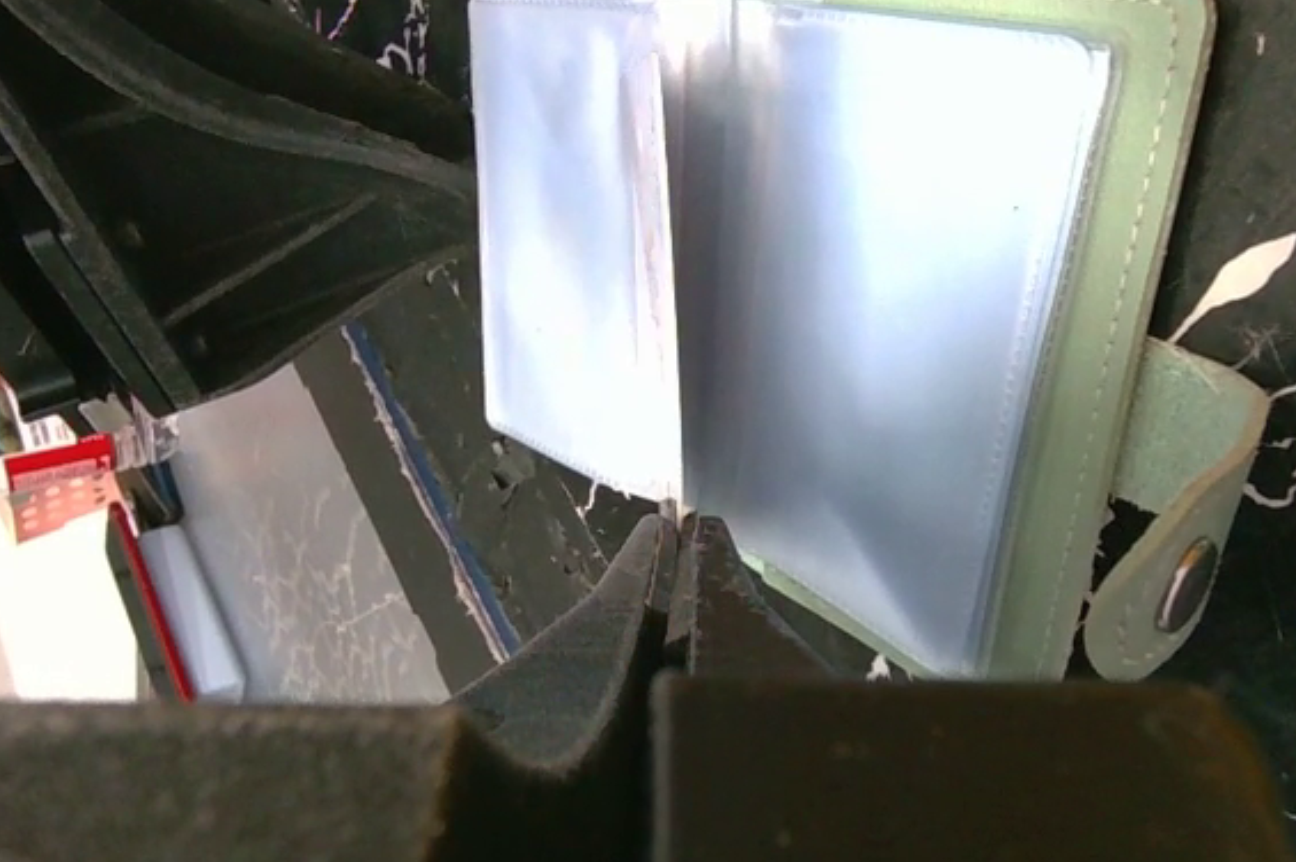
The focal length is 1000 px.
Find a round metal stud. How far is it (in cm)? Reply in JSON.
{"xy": [1191, 581], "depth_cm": 11.9}
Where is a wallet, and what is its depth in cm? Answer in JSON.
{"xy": [833, 166], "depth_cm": 14.6}
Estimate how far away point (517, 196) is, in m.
0.203
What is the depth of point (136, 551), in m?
0.622
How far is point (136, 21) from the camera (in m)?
0.188
